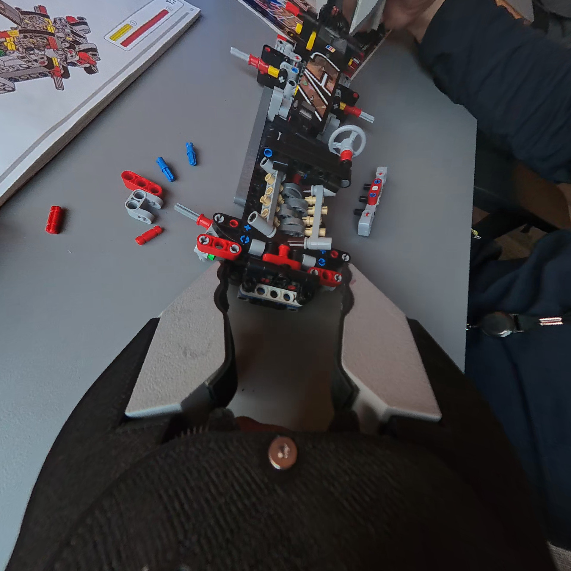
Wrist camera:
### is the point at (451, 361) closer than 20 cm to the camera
Yes

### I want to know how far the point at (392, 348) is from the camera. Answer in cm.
~7.8 cm

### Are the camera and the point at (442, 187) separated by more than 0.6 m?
No

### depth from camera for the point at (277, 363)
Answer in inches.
~5.8 in

